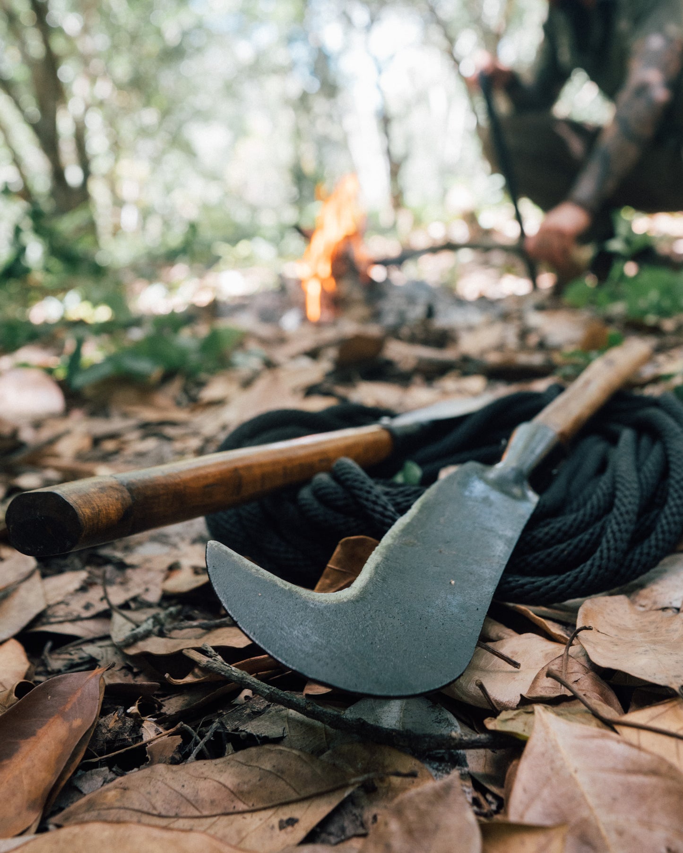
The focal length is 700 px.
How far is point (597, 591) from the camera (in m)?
0.43
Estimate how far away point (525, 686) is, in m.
0.38
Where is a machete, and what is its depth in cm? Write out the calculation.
Location: (200, 483)
Endpoints: (8, 531), (490, 401)
Size in pixels = √((490 - 8)² + (531 - 401)²) = 499 px
Physical size ≈ 29.8 cm
Depth = focal length · physical size / size in pixels = 700 · 29.8 / 499 = 41.8 cm
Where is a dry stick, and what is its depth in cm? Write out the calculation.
Location: (336, 716)
Endpoints: (183, 652), (505, 741)
Size in pixels = √((505 - 183)² + (741 - 652)²) = 334 px
Physical size ≈ 16.8 cm
Depth = focal length · physical size / size in pixels = 700 · 16.8 / 334 = 35.2 cm
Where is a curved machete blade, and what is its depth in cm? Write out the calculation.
Location: (391, 593)
Endpoints: (265, 649), (537, 498)
Size in pixels = √((537 - 265)² + (649 - 498)²) = 311 px
Physical size ≈ 16.3 cm
Depth = focal length · physical size / size in pixels = 700 · 16.3 / 311 = 36.7 cm
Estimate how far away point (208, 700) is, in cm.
38.8
